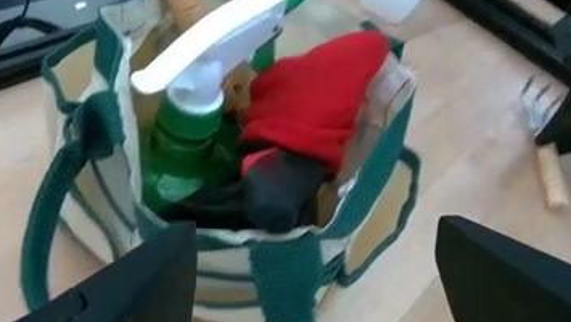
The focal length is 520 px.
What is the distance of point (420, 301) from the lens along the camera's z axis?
355mm

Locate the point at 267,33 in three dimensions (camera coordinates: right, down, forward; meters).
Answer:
(-0.009, -0.061, 0.245)

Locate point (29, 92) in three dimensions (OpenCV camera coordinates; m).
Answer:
(-0.185, -0.049, 0.366)

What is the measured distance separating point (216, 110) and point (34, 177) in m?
0.15

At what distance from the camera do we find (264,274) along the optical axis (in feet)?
0.58

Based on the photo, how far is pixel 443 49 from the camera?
1.889ft

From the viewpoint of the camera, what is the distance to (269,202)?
0.18m

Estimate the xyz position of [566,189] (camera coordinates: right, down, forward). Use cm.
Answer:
(25.5, 2.5, 48.2)

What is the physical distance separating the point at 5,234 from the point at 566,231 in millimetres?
424

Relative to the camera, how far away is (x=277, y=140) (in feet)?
0.80

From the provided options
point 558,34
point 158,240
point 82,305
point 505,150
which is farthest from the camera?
point 505,150

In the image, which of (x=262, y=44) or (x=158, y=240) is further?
(x=262, y=44)

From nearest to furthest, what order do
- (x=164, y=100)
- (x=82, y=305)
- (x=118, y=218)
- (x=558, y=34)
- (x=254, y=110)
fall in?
(x=82, y=305)
(x=118, y=218)
(x=164, y=100)
(x=254, y=110)
(x=558, y=34)

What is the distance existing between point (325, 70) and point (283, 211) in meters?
0.10

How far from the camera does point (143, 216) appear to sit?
0.18 metres

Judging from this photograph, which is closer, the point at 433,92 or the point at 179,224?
the point at 179,224

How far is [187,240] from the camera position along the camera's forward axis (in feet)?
0.31

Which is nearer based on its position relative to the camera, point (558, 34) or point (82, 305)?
point (82, 305)

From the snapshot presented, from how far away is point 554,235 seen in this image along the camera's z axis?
43.6 cm

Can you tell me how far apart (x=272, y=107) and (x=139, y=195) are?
9.4 centimetres

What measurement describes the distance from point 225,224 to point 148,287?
0.516 feet

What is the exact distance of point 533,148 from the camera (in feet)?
1.65

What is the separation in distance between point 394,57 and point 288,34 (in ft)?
0.20
